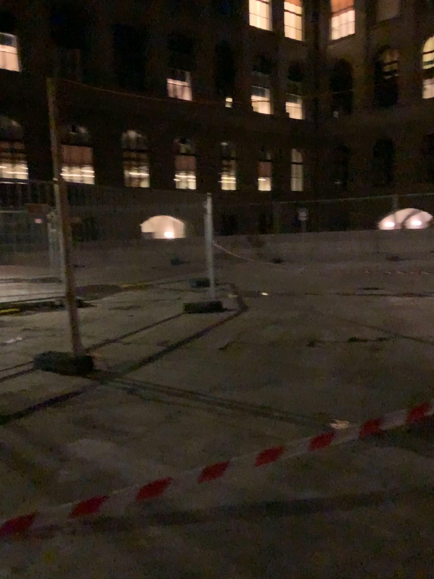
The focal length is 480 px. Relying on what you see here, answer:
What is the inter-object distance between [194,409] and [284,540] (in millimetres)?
1727

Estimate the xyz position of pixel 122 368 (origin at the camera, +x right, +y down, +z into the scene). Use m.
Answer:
(-0.96, 0.87, 4.90)

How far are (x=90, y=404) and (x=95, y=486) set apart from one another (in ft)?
4.27

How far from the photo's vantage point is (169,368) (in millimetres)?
4879

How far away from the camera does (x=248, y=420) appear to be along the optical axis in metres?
3.55

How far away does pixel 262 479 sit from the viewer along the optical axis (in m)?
2.71

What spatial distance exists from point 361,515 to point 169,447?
130 cm

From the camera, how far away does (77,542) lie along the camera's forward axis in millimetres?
2232

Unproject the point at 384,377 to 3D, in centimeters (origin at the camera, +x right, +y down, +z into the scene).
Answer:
(149, 84, 427)

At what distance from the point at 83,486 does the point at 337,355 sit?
301 centimetres

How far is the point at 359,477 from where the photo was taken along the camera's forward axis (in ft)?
8.81

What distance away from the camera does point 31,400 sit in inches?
161

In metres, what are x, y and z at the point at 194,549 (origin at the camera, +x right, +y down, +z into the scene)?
(-0.10, 1.18, 2.13)

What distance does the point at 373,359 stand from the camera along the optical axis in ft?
15.6

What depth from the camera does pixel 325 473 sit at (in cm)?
275

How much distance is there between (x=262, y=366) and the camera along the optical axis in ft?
15.7

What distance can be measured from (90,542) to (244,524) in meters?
0.72
